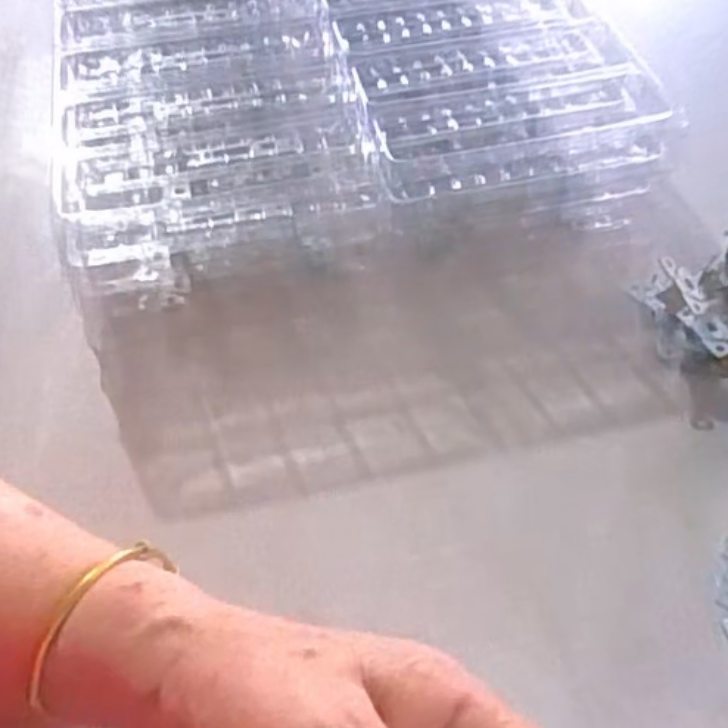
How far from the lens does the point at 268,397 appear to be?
1.416ft

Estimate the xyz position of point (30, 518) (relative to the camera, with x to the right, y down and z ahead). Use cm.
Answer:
(-12.5, 5.7, 31.8)

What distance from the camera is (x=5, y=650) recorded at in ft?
0.986

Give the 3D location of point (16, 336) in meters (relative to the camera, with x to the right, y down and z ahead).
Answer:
(-0.193, -0.016, 0.464)

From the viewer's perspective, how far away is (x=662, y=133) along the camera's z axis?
17.89 inches

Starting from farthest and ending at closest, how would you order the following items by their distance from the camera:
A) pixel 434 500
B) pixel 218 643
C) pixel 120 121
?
pixel 120 121
pixel 434 500
pixel 218 643

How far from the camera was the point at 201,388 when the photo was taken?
1.431ft

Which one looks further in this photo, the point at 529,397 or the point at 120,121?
the point at 120,121

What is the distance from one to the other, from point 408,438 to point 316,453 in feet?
0.153

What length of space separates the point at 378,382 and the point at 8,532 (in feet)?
0.631

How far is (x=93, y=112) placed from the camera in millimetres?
496

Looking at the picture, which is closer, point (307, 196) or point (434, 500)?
point (434, 500)

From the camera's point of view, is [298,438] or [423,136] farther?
[423,136]

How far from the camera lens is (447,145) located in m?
0.486

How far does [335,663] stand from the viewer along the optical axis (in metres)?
0.247

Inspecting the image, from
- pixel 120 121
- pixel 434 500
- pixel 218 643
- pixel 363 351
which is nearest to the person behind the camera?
pixel 218 643

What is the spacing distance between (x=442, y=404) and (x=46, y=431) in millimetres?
201

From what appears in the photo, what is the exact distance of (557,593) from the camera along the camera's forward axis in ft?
1.196

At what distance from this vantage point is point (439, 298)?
47.2 centimetres

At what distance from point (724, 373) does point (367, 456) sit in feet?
0.632

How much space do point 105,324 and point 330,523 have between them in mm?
173

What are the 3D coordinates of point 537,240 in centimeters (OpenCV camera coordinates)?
(10.4, -7.4, 49.3)

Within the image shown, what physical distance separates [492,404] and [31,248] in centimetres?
29.5
